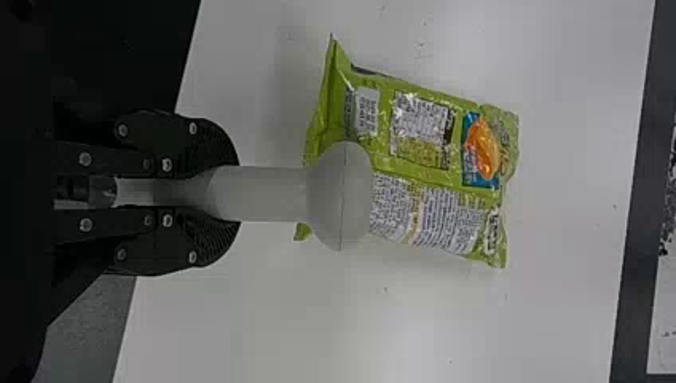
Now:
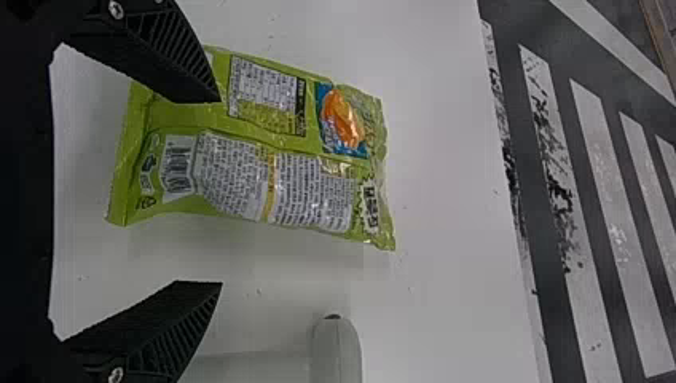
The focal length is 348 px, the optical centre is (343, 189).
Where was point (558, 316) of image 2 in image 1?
[636, 297]
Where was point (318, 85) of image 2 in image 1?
[465, 116]
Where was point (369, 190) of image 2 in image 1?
[494, 217]
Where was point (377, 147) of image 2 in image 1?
[508, 171]
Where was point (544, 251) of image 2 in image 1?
[641, 228]
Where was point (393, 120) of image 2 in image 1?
[523, 129]
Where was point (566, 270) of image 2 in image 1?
[663, 252]
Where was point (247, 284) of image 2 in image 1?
[378, 282]
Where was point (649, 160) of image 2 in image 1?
out of view
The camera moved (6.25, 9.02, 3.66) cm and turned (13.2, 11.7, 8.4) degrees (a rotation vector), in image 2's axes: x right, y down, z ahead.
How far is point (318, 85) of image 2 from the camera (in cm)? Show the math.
In image 1: (465, 116)
Lens distortion: small
With the camera's turn undone = (465, 116) rotated by (-13.2, -11.7, -8.4) degrees = (382, 188)
Shift in y = 188 - 85 = 103 px
Pixels from centre = 188 - 189 = -1 px
Depth = (focal length · move down - pixels from centre · move ahead) / shift = (348 · 9.02 - (-1) · 3.66) / 103 = (3138.96 - (-3.66)) / 103 = 3142.62 / 103 = 30.5 cm
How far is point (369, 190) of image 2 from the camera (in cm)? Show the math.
In image 1: (494, 217)
Lens distortion: small
With the camera's turn undone = (494, 217) rotated by (-13.2, -11.7, -8.4) degrees = (428, 279)
Shift in y = 279 - 190 = 89 px
Pixels from centre = 279 - 189 = 90 px
Depth = (focal length · move down - pixels from centre · move ahead) / shift = (348 · 9.02 - 90 · 3.66) / 89 = (3138.96 - 329.4) / 89 = 2809.56 / 89 = 31.6 cm
